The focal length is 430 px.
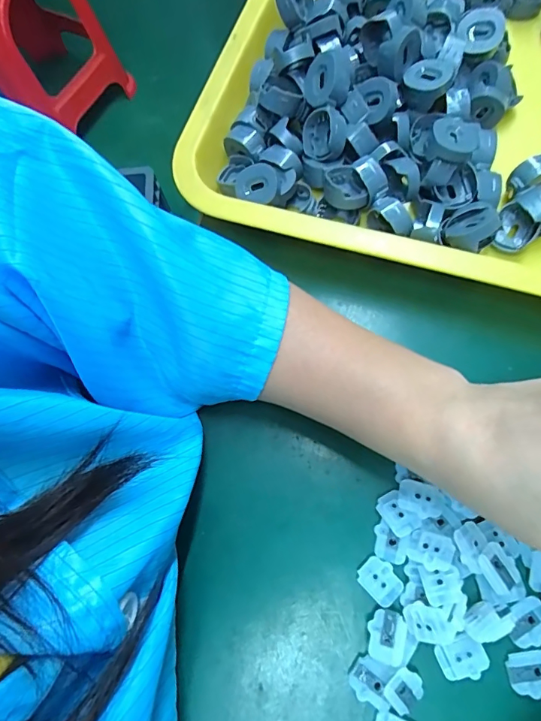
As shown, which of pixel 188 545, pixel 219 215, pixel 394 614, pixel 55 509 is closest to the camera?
pixel 55 509

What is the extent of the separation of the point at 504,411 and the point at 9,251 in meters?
0.204

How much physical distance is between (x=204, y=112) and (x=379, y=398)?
21.8cm

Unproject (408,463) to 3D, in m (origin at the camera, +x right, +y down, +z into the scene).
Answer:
(0.062, 0.047, 0.195)

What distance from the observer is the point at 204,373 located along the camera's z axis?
21.4 centimetres

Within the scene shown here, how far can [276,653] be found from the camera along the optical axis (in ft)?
0.702

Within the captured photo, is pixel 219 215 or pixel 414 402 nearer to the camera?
pixel 414 402

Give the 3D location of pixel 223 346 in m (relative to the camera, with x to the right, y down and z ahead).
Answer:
(-0.022, -0.007, 0.202)

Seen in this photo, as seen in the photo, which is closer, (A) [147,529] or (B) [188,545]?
(A) [147,529]

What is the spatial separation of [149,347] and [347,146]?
0.174m

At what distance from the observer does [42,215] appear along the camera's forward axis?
18.2 centimetres

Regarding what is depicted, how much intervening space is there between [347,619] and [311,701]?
0.039m

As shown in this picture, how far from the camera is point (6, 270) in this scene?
16.3 cm

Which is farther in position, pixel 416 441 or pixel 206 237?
pixel 206 237

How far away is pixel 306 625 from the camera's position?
21.8cm

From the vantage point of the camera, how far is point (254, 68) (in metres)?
0.291

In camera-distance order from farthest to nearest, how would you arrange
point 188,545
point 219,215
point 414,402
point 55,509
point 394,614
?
1. point 219,215
2. point 188,545
3. point 394,614
4. point 414,402
5. point 55,509

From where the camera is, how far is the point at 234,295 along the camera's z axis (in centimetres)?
20.4

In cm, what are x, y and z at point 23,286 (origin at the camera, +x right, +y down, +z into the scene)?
(-9.7, -2.9, 17.1)

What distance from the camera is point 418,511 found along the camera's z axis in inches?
8.59

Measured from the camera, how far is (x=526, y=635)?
0.667 ft

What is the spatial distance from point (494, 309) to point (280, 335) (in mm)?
142

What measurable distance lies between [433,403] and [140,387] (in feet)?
0.463
